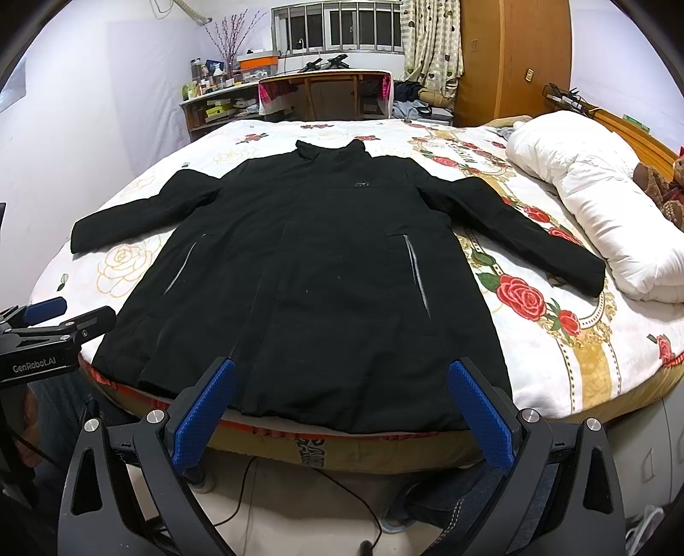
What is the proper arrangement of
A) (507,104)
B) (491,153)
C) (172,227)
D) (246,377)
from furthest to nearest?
1. (507,104)
2. (491,153)
3. (172,227)
4. (246,377)

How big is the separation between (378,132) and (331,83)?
1.171 metres

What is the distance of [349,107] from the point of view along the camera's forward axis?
1754mm

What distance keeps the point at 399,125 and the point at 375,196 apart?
959 mm

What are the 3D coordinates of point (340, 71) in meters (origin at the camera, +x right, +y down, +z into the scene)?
(0.005, -1.196, 1.102)

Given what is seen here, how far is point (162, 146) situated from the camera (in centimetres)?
135.3

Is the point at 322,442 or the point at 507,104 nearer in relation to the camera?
the point at 322,442

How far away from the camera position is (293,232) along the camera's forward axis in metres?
0.390

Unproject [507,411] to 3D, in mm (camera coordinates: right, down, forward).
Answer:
(55, 41, 67)

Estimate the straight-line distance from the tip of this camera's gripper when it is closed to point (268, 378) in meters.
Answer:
0.122

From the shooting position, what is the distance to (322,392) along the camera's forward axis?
217 millimetres

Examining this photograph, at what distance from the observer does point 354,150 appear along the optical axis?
615mm

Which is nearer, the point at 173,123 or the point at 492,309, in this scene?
the point at 492,309

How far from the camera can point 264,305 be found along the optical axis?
11.37 inches

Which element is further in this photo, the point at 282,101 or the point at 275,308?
the point at 282,101

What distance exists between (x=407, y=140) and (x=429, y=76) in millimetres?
1247

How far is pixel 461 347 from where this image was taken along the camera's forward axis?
0.249m

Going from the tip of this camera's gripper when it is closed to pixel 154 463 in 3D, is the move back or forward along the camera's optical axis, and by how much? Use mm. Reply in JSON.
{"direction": "back", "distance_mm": 84}

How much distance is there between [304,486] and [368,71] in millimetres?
1739

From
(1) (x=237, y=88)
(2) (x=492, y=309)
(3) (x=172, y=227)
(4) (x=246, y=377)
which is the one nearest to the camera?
(4) (x=246, y=377)

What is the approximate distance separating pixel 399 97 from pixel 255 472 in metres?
2.133

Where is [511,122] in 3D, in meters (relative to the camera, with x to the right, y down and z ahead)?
(0.957, -0.922, 1.026)

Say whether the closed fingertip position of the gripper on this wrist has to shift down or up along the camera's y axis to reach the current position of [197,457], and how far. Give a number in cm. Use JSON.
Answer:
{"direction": "down", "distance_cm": 2.0}

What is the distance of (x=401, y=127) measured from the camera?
1.102 metres

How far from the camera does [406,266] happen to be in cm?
34.2

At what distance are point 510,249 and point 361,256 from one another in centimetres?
27.8

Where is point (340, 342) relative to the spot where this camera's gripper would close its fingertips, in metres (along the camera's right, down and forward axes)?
(-0.001, 0.017, 0.125)
